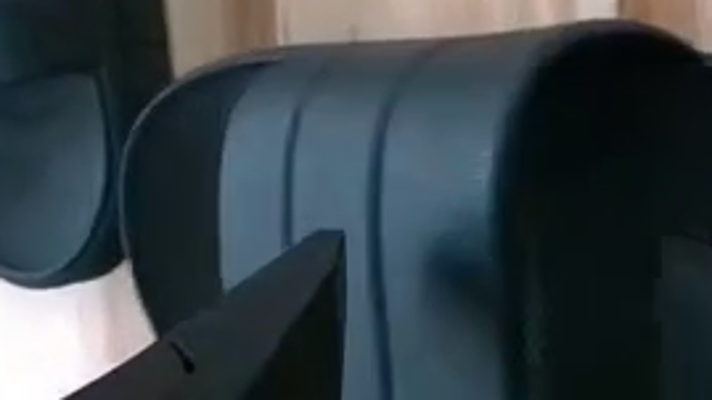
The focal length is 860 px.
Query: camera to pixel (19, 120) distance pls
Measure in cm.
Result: I'd say 23.5 centimetres.
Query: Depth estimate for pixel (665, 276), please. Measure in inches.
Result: Estimated at 3.8 inches.
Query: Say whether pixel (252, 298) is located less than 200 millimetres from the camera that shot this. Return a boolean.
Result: True
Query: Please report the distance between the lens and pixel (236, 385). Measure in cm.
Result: I'd say 6.8 centimetres.
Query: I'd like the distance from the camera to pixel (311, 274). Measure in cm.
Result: It's about 9.0 centimetres away.
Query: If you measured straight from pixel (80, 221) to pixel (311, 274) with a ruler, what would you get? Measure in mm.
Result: Straight line: 152 millimetres.
